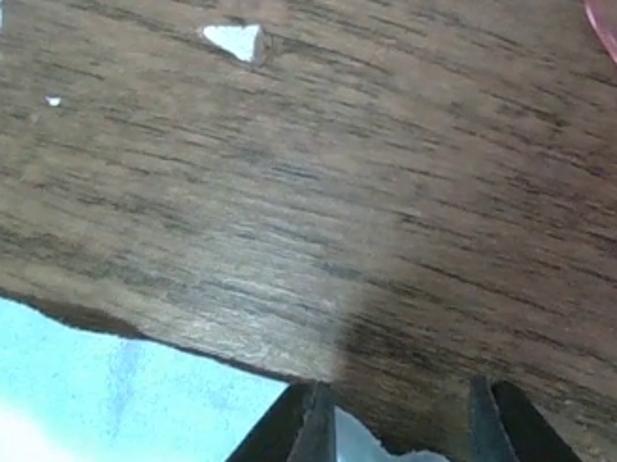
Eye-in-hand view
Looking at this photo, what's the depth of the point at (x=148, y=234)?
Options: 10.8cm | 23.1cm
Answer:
10.8cm
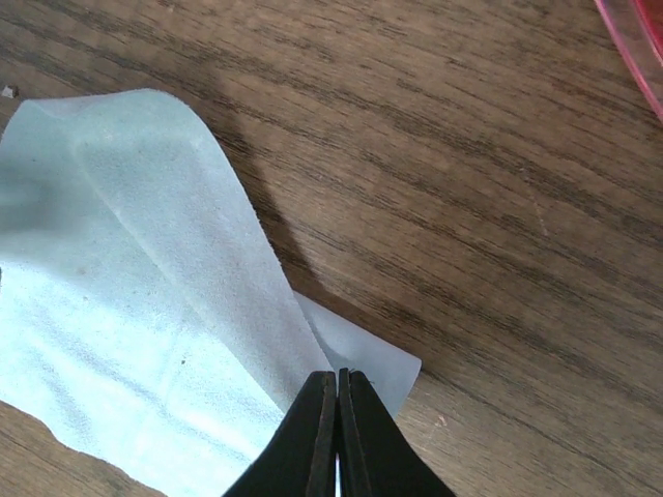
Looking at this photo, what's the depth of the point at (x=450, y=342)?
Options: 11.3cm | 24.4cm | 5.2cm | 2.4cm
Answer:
11.3cm
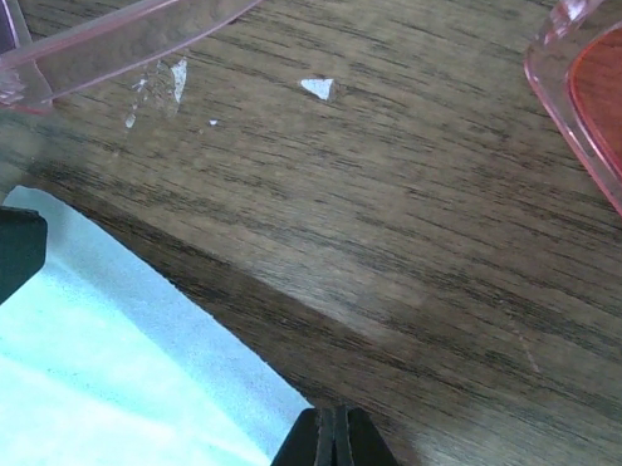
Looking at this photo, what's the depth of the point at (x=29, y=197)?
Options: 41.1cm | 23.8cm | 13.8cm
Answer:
13.8cm
